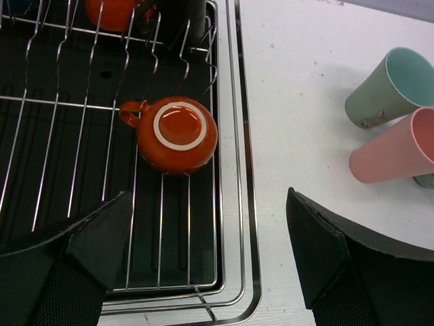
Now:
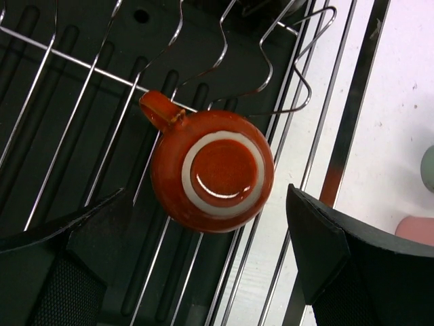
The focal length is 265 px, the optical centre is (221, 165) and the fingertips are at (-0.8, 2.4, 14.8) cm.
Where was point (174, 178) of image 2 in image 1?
[150, 136]
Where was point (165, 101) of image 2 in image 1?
[133, 103]
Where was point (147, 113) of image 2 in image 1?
[126, 119]
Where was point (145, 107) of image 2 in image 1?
[123, 112]
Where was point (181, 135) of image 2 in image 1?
[148, 113]
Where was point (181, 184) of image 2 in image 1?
[156, 138]
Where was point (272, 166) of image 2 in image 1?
[213, 122]
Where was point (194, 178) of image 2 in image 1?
[162, 132]
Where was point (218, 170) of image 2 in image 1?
[176, 125]
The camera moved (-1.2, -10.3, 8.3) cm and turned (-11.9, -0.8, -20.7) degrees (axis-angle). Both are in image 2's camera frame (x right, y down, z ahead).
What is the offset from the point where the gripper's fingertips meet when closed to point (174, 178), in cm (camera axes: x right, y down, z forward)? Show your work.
Match in image 1: (150, 136)
Lens distortion: small
With the camera's turn undone = (150, 136) rotated by (11.9, 0.8, 20.7) degrees = (176, 55)
Parallax in y = 55 − 178 = -123 px
Pixels from centre = 55 − 165 = -110 px
Depth = (focal length × move down − pixels from centre × move ahead) / parallax = (265 × (-10.3) − (-110) × 8.3) / (-123) = (-2729.5 − (-913)) / (-123) = -1816.5 / (-123) = 14.8 cm
Right of the camera = (x − centre x) × depth / focal length = (174 − 221) × 14.8 / 265 = -2.6 cm
Down from the camera = (y − centre y) × depth / focal length = (178 − 165) × 14.8 / 265 = 0.7 cm
From the fingertips = (right, down, depth) − fingertips = (-2.6, 0.7, 14.8) − (-0.8, 2.4, 14.8) = (-1.8, -1.7, 0.0) cm
Between the fingers? maybe
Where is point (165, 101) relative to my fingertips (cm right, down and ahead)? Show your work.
Match in image 1: (133, 103)
Lens distortion: small
With the camera's turn undone = (133, 103) rotated by (11.9, 0.8, 20.7) degrees = (170, 13)
Parallax in y = 13 − 101 = -88 px
Pixels from centre = 13 − 165 = -152 px
Depth = (focal length × move down − pixels from centre × move ahead) / parallax = (265 × (-10.3) − (-152) × 8.3) / (-88) = (-2729.5 − (-1261.6)) / (-88) = -1467.9 / (-88) = 16.7 cm
Right of the camera = (x − centre x) × depth / focal length = (165 − 221) × 16.7 / 265 = -3.5 cm
Down from the camera = (y − centre y) × depth / focal length = (101 − 165) × 16.7 / 265 = -4.0 cm
From the fingertips = (right, down, depth) − fingertips = (-3.5, -4.0, 16.7) − (-0.8, 2.4, 14.8) = (-2.7, -6.4, 1.9) cm
Between the fingers? no
